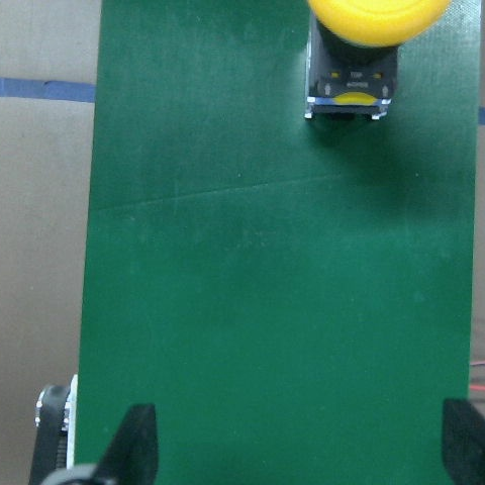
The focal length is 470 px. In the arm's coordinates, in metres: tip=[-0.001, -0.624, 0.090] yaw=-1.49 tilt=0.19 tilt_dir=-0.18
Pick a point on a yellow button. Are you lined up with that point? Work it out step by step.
Yellow button: pixel (360, 39)
Going straight down, the gripper lands at: (290, 398)
Gap right in the picture ≈ 0.015 m
Gap up in the picture ≈ 0.106 m
Picture right, in the arm's axes = (cos(yaw), sin(yaw)) = (cos(-1.49), sin(-1.49)) = (0.081, -0.997)
Picture up, in the arm's axes = (-sin(yaw), cos(yaw)) = (0.997, 0.081)
Move = gap right × picture right + gap up × picture up = 0.015 × (0.081, -0.997) + 0.106 × (0.997, 0.081) = (0.107, -0.006) m
New position = tip + move = (-0.001, -0.624) + (0.107, -0.006) = (0.106, -0.630) m
Distance to move = √(0.107² + (-0.006)²) = 0.107 m
Lined up (within 0.02 m)? 0.107 ≥ 0.02, so no
